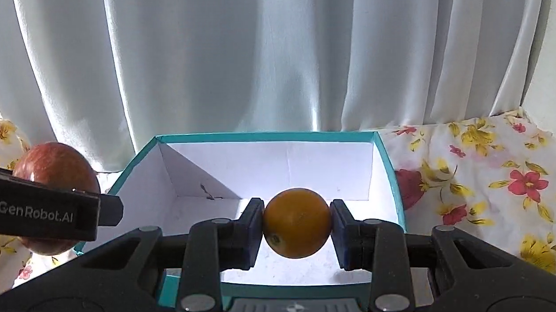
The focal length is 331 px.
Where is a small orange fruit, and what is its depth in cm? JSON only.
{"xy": [297, 220], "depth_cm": 12.2}
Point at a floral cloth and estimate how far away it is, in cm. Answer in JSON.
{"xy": [512, 183], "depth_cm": 40.8}
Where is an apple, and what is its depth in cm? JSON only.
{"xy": [54, 170], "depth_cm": 15.0}
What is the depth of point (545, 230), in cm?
32.5
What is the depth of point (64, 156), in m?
0.162
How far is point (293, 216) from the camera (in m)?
0.123
